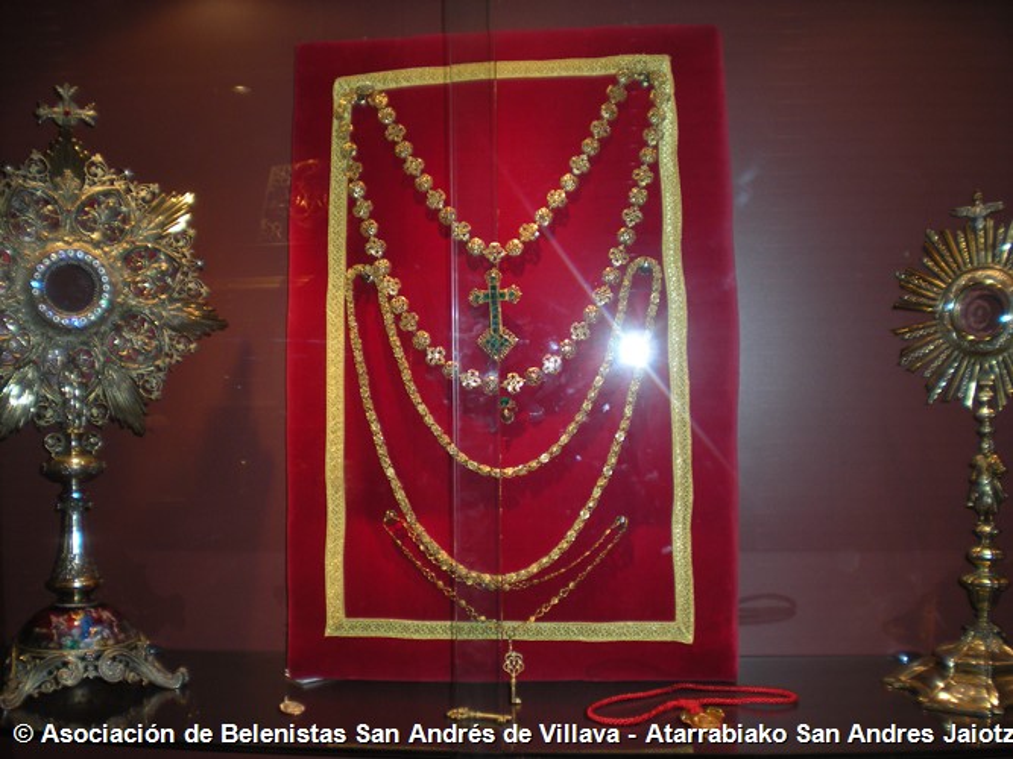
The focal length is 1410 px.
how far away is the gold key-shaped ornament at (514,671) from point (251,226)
0.50 meters
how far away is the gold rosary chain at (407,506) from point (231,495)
0.18 meters
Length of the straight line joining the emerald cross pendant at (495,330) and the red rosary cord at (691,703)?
0.38 meters
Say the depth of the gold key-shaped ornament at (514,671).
1.25 meters
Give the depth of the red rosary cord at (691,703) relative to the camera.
1.24 meters
